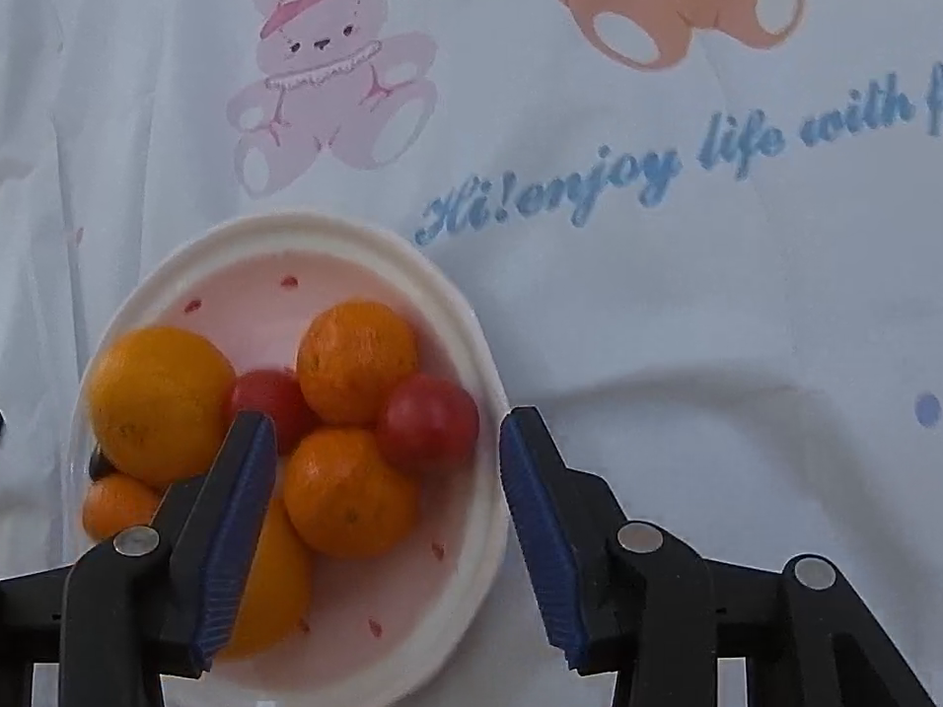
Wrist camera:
The red tomato near column 424, row 432 is roughly 2.8 cm across.
The distance separating the pink rabbit near column 348, row 89 and the white cloth near column 902, row 352 is roughly 24.2 cm.
The white cloth near column 902, row 352 lies at roughly 13.0 cm from the camera.
